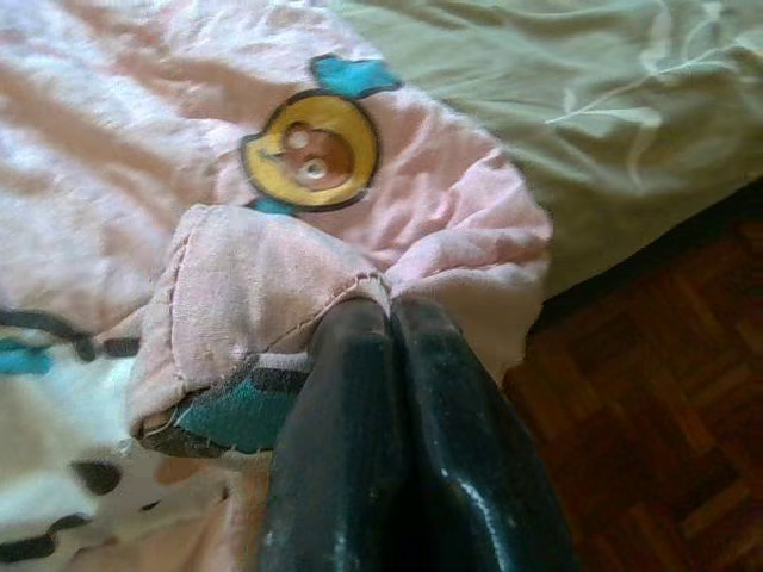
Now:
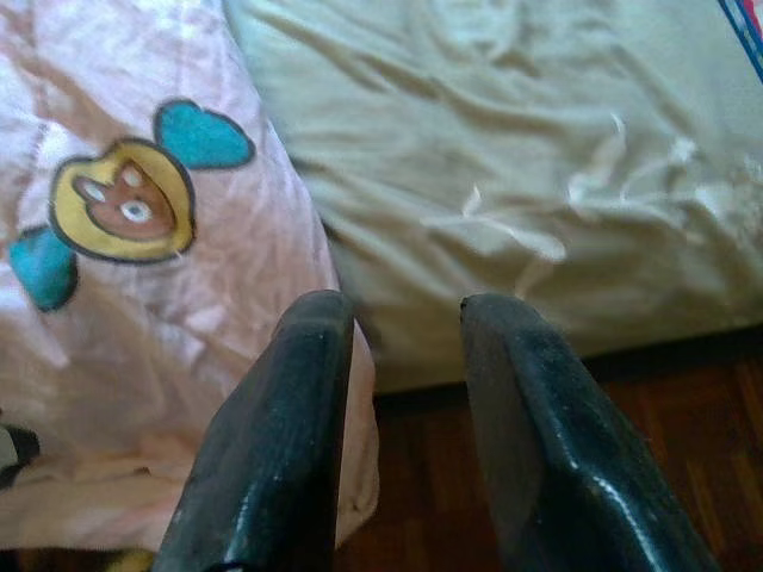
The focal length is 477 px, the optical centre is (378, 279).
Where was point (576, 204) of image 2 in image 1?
[656, 74]
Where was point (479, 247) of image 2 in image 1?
[594, 131]
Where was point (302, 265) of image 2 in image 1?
hidden
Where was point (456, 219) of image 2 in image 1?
[564, 116]
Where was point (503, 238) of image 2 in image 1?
[609, 119]
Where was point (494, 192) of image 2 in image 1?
[584, 85]
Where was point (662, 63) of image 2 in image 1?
out of view
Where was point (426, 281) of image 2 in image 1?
[563, 172]
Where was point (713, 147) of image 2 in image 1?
[735, 0]
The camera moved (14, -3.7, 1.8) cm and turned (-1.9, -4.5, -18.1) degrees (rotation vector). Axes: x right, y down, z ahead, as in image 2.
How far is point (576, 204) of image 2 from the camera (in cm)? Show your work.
Same point in image 1: (656, 74)
Lens distortion: small
With the camera's turn undone = (656, 74) rotated by (1.9, 4.5, 18.1) degrees = (769, 153)
Disparity in x = 769 − 576 = 193 px
Pixels from centre = 769 − 378 = 391 px
Depth = (focal length × move right − pixels from centre × move ahead) / disparity = (477 × 14 − 391 × 1.8) / 193 = (6678 − 703.8) / 193 = 5974.2 / 193 = 31.0 cm
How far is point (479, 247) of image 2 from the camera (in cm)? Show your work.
Same point in image 1: (594, 131)
Lens distortion: small
With the camera's turn undone = (594, 131) rotated by (1.9, 4.5, 18.1) degrees = (683, 192)
Disparity in x = 683 − 479 = 204 px
Pixels from centre = 683 − 378 = 305 px
Depth = (focal length × move right − pixels from centre × move ahead) / disparity = (477 × 14 − 305 × 1.8) / 204 = (6678 − 549) / 204 = 6129 / 204 = 30.0 cm
